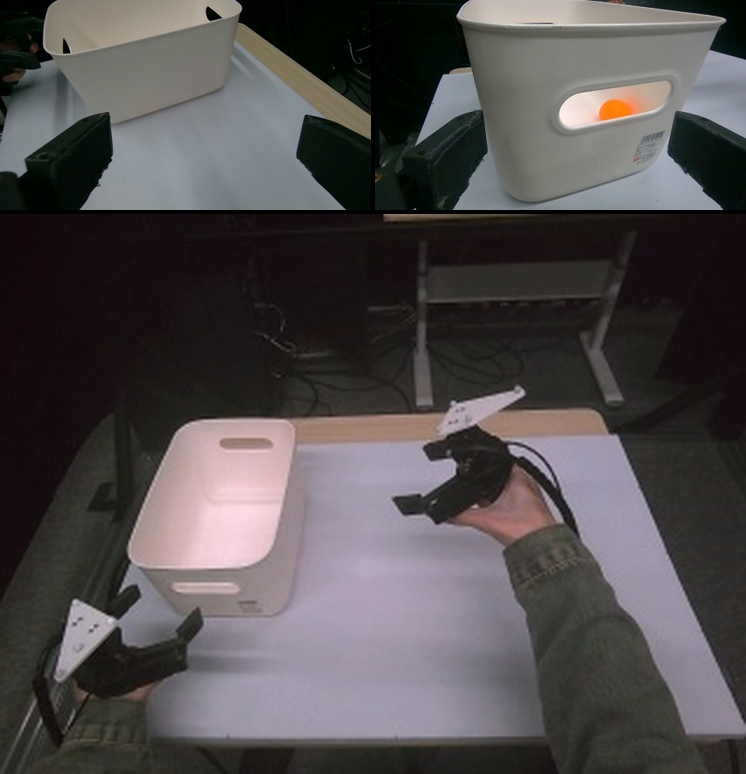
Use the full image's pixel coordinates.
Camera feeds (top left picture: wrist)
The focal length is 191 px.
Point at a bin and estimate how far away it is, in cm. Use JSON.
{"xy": [149, 83], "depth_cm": 27.5}
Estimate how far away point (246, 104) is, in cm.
34.7
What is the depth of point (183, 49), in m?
0.253
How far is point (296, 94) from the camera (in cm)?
36.2
